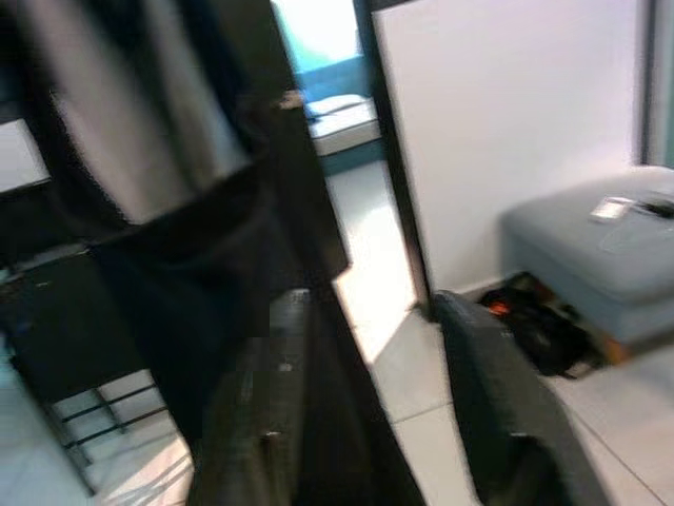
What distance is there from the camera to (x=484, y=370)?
0.08 meters

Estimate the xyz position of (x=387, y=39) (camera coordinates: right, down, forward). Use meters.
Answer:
(0.132, -0.549, 1.092)

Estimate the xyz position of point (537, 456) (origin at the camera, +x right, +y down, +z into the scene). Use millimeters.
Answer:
(31, 31, 64)

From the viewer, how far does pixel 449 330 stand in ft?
0.31

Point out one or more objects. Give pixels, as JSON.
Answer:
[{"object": "garment", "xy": [211, 242]}]

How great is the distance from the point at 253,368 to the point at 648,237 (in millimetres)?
1143

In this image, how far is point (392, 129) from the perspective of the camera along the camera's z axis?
1.19 metres

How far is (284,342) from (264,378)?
11 mm

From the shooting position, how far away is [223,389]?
0.240 feet

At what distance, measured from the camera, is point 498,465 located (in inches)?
2.68

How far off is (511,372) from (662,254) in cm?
108.0

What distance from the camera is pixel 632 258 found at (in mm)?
927

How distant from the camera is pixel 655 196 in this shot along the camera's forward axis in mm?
1081

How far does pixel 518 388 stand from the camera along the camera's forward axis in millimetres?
73
